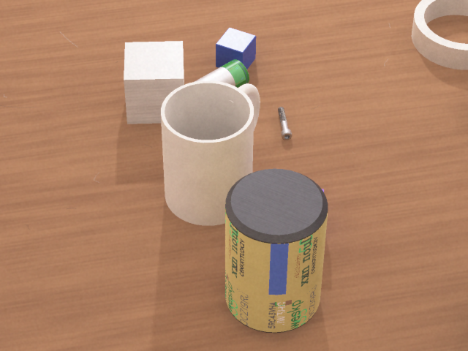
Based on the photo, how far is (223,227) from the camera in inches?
39.13

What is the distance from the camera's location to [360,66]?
1.14 m

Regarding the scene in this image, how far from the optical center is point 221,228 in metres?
0.99

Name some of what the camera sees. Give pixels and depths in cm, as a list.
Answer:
- can (274, 249): 84.5 cm
- mug (206, 161): 94.3 cm

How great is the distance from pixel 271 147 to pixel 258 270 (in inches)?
8.63

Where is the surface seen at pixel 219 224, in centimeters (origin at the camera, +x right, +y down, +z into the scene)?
(-1.2, 4.1, 99.6)

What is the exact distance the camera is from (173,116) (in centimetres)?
98.4

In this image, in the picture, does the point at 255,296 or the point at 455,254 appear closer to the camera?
the point at 255,296

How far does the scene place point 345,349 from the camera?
906 millimetres

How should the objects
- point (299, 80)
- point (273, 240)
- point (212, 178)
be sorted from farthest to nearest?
1. point (299, 80)
2. point (212, 178)
3. point (273, 240)

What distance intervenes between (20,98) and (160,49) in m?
0.14

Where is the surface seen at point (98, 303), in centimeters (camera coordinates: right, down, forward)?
(-10.6, 10.0, 93.6)

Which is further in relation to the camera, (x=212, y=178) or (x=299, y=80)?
(x=299, y=80)

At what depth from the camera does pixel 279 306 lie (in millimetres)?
889

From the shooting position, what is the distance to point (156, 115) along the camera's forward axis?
3.531 feet

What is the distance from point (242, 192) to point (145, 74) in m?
0.22

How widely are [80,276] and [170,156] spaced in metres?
0.12

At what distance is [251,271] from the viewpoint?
868mm
